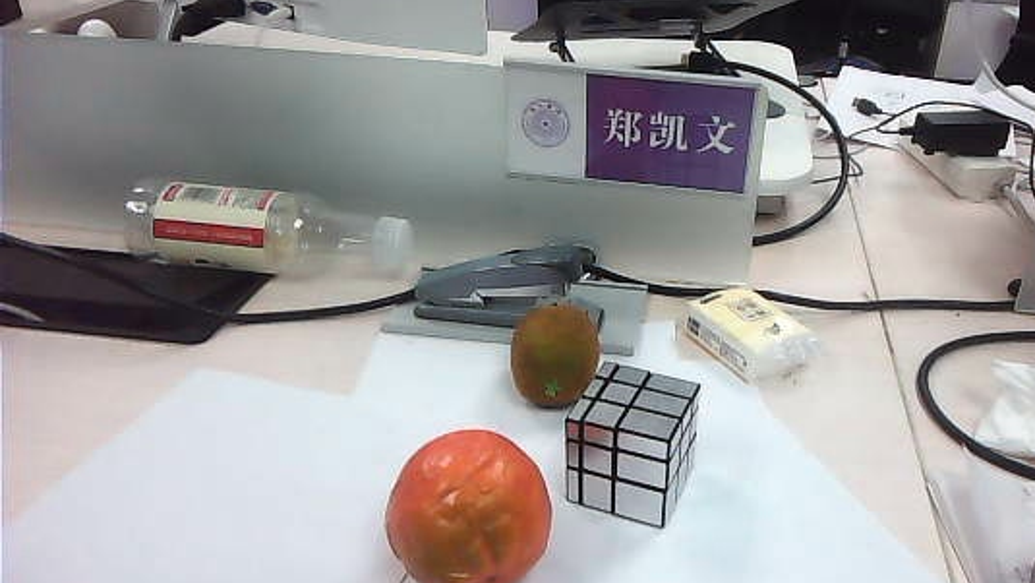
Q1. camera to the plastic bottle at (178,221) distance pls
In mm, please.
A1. about 649 millimetres

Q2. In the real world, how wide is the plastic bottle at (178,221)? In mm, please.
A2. about 61 millimetres

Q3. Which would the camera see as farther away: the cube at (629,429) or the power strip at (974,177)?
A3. the power strip

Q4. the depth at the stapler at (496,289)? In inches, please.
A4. about 24.5 inches

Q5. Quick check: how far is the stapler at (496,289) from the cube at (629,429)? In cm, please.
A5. about 21.2 centimetres

